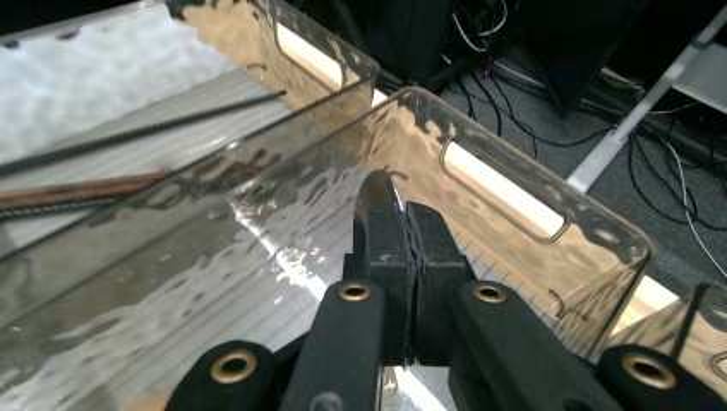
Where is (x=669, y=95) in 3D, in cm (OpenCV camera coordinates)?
(123.7, -44.7, 149.3)

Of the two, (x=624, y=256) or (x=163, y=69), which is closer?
(x=624, y=256)

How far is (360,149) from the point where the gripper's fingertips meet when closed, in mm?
127

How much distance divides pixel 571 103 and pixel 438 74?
0.466 metres

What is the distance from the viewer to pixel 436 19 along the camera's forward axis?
113.3 cm

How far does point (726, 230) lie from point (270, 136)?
5.045 feet

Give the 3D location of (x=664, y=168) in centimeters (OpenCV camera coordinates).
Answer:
(106.6, -13.1, 130.8)

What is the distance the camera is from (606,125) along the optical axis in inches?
56.62

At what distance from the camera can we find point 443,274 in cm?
7.5

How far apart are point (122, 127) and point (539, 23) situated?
1.564m

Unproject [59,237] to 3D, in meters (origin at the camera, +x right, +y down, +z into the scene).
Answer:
(-0.120, 0.012, 0.146)

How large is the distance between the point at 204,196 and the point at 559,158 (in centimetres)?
137.9

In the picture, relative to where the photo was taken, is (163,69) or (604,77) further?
(604,77)

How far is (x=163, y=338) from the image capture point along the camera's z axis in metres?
0.198

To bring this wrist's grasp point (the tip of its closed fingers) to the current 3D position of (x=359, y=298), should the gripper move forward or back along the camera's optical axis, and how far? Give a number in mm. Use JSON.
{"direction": "back", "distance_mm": 46}

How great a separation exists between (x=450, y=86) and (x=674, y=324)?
4.831ft

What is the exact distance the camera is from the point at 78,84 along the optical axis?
0.257 meters

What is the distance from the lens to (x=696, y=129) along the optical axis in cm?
140.1

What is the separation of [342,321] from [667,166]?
65.51 inches

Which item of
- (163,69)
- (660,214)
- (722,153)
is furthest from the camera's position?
(722,153)

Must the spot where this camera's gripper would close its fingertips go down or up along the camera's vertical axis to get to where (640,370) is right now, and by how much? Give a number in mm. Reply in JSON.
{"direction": "down", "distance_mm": 18}

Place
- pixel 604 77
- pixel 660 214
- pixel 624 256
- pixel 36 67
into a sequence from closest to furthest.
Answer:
1. pixel 624 256
2. pixel 36 67
3. pixel 660 214
4. pixel 604 77

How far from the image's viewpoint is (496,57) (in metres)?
1.566

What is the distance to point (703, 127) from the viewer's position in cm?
141.3

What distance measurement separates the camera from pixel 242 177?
0.194m

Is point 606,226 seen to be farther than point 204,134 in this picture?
No

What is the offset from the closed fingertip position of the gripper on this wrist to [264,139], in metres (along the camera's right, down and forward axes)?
(-0.059, -0.041, 0.080)
